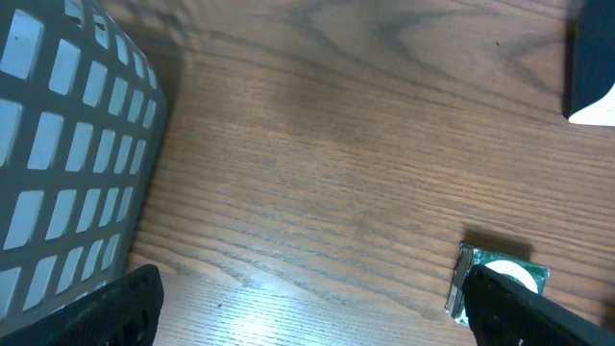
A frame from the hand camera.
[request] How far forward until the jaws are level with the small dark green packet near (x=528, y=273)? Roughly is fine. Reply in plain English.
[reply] The forward distance from the fingertips along the tool axis to the small dark green packet near (x=528, y=273) is 0.12 m.
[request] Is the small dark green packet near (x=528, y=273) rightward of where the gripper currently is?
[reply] Yes.
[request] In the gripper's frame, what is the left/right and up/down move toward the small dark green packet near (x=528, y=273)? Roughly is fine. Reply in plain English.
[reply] The alignment correction needed for the small dark green packet near (x=528, y=273) in the end effector's frame is 0.18 m right and 0.11 m down.
